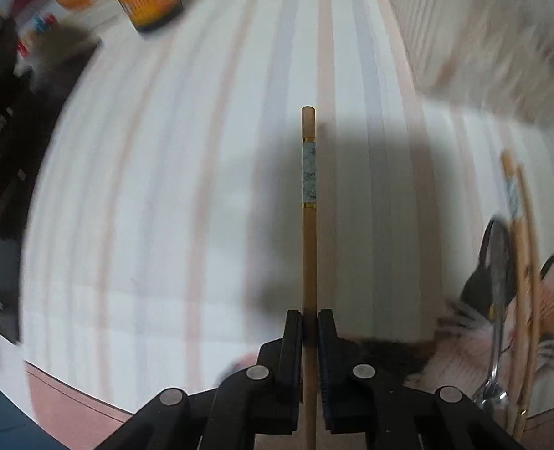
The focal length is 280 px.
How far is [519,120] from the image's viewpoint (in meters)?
0.160

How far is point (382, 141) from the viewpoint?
0.172m

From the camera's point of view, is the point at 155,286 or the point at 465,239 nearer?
the point at 465,239

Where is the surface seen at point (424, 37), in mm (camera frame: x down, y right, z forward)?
(-185, 134, 196)

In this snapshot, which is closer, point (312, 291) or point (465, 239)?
point (312, 291)

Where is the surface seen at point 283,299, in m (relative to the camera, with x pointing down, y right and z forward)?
(0.043, 0.003, 0.155)

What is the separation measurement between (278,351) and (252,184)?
0.374 feet

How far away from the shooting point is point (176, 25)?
256 mm

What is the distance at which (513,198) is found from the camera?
145 mm

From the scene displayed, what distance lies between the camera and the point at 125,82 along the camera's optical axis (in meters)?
0.239

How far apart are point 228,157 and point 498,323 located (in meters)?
0.211

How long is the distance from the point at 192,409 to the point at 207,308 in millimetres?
100

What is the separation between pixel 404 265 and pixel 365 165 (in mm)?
67

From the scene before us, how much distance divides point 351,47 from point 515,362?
0.275 metres

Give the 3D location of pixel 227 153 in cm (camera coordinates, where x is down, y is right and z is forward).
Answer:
(-5.0, -3.5, 18.8)

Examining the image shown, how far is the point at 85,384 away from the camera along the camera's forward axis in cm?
16.0

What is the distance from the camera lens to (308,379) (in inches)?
4.69

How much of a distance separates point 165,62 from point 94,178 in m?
0.134

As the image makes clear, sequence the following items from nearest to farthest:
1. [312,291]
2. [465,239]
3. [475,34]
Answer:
[312,291] < [465,239] < [475,34]

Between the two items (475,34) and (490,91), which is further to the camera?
(475,34)

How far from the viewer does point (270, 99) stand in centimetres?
19.5

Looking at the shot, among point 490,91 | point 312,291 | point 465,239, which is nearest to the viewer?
point 312,291

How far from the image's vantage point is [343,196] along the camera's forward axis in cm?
16.6
